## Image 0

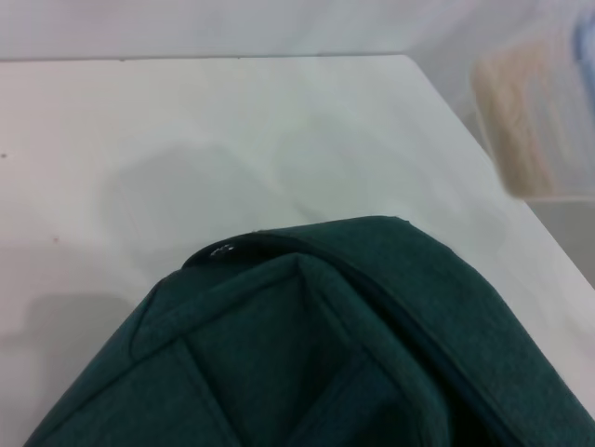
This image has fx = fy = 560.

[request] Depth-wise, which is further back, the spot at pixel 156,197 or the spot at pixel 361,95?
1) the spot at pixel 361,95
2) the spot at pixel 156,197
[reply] 1) the spot at pixel 361,95
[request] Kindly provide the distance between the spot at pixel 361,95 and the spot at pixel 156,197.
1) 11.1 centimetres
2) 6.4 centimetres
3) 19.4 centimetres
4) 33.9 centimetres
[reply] 4) 33.9 centimetres
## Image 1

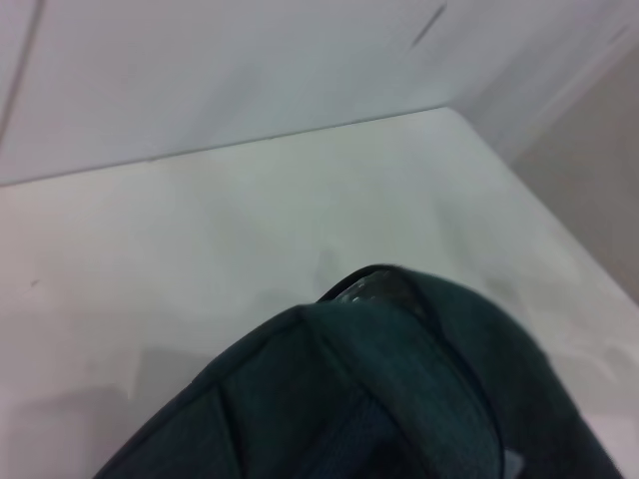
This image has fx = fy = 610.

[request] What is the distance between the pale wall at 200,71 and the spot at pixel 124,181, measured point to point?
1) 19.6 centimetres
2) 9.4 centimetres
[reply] 2) 9.4 centimetres
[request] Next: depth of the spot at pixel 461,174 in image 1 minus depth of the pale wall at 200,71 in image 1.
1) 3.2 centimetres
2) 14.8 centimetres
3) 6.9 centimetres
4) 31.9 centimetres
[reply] 4) 31.9 centimetres
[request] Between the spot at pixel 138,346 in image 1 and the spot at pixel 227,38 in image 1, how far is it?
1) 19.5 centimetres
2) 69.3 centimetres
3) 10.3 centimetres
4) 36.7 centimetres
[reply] 1) 19.5 centimetres
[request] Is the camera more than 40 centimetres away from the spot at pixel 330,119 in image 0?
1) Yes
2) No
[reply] 1) Yes
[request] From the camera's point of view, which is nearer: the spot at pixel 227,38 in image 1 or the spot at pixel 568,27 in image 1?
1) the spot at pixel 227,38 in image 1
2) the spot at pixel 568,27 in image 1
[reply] 1) the spot at pixel 227,38 in image 1
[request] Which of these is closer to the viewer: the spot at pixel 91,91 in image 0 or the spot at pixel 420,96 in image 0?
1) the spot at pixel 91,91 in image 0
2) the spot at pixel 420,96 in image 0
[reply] 1) the spot at pixel 91,91 in image 0
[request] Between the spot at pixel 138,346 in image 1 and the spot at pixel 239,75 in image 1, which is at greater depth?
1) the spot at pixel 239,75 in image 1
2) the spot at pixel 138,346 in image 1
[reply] 1) the spot at pixel 239,75 in image 1
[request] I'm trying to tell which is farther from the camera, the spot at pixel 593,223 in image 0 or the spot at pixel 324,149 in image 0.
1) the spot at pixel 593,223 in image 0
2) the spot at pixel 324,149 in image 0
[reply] 1) the spot at pixel 593,223 in image 0
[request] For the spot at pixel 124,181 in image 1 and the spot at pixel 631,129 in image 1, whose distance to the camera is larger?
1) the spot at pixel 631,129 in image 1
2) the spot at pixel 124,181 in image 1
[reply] 1) the spot at pixel 631,129 in image 1
